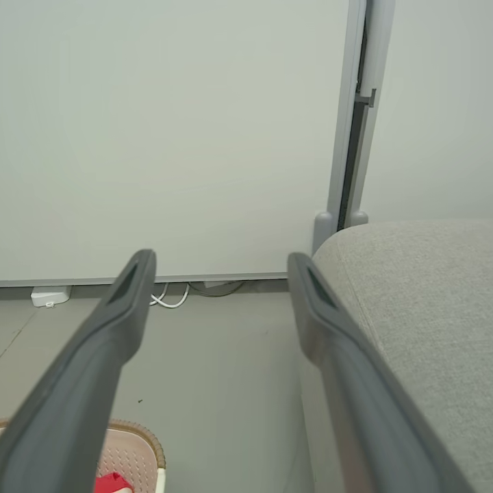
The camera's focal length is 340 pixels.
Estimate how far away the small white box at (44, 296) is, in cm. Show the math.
True size: about 9.6 cm
Opposite edges: (31, 296), (68, 296)
Apparent size = 68 - 31 = 37 px
Depth = focal length * true size / apparent size = 340 * 9.6 / 37 = 88.2 cm
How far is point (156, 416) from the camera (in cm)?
60.4
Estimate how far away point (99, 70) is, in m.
0.615
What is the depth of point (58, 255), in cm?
82.2
